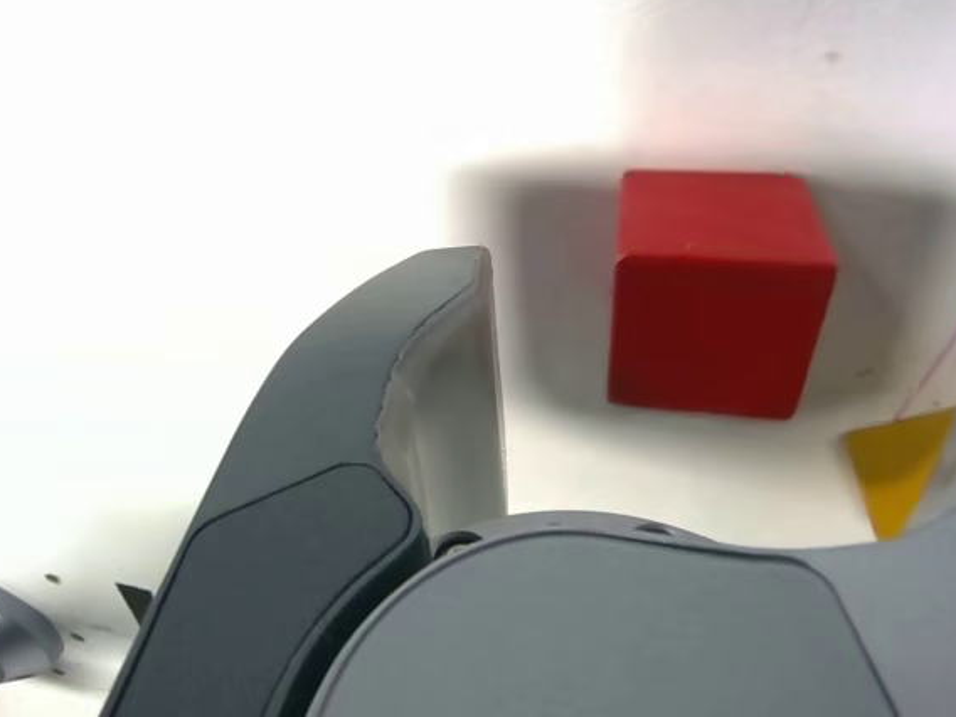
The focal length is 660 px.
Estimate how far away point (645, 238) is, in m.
0.126
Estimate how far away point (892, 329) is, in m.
0.167
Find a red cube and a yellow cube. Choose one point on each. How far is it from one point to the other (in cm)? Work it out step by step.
Red cube: pixel (721, 315), depth ≈ 12.2 cm
Yellow cube: pixel (902, 472), depth ≈ 19.1 cm
Gap in the image plane ≈ 9.2 cm
Depth gap = 19.1 − 12.2 = 6.9 cm
Straight-line distance = √(gap in the image plane² + depth gap²) = √(9.2² + 6.9²) = 11.5 cm
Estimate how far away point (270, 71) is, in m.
0.160
